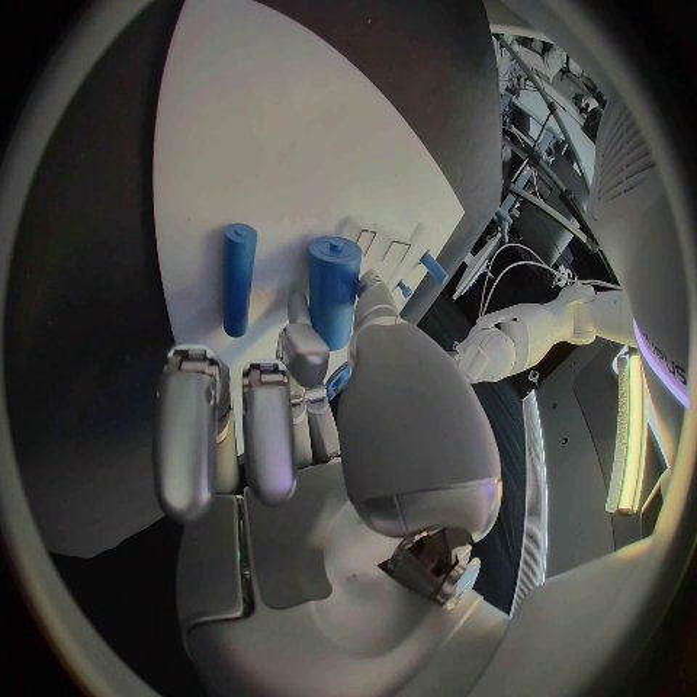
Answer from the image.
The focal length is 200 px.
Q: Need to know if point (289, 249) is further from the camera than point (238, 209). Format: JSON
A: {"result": true}
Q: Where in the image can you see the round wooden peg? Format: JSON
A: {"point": null}
